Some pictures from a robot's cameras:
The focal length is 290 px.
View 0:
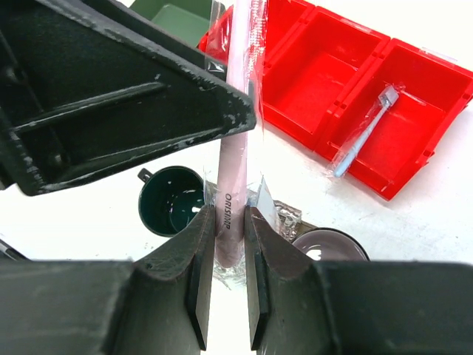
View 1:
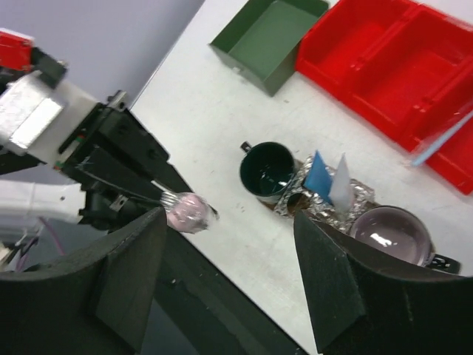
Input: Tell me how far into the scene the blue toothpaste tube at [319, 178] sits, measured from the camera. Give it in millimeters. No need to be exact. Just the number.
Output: 359
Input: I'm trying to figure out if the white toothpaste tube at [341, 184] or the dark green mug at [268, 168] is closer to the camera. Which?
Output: white toothpaste tube
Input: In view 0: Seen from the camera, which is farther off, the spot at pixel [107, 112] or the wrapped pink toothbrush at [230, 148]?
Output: wrapped pink toothbrush at [230, 148]
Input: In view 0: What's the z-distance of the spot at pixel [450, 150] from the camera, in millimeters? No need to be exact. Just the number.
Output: 404
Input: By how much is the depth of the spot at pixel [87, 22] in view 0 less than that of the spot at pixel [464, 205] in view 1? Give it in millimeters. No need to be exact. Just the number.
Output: 329
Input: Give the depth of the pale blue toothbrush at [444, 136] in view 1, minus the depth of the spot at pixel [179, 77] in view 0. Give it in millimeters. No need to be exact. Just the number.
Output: 308
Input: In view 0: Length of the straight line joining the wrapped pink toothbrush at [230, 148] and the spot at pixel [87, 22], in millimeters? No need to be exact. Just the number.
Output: 70
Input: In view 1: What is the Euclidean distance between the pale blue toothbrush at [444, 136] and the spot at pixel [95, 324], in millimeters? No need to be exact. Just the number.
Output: 480
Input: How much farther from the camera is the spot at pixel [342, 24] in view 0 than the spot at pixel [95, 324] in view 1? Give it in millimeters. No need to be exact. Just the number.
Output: 346
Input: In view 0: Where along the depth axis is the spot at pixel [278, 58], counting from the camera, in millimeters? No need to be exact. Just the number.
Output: 414
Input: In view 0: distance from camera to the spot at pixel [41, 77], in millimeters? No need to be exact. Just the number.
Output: 96
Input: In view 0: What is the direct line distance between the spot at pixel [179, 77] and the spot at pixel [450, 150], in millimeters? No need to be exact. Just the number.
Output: 443
